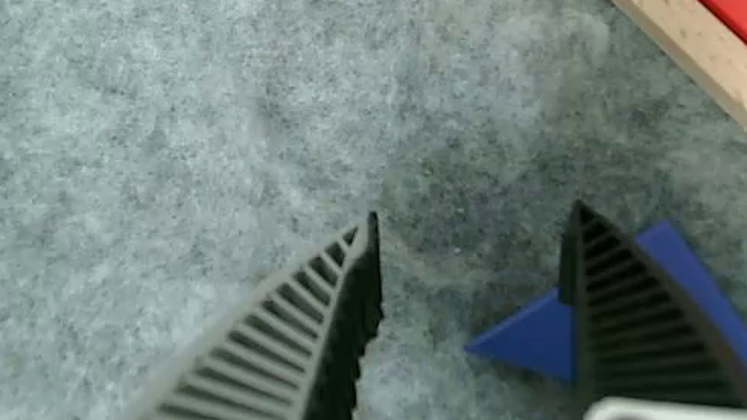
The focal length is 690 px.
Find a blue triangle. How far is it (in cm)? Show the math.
Location: (534, 340)
Endpoints: (518, 366), (539, 299)
Size in pixels = √((539 − 518)² + (366 − 299)²) = 70 px
True size ≈ 1.4 cm
Depth = focal length × true size ÷ size in pixels = 690 × 1.4 ÷ 70 = 13.8 cm
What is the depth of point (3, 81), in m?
0.174
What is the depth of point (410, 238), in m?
0.146
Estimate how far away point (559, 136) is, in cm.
14.1
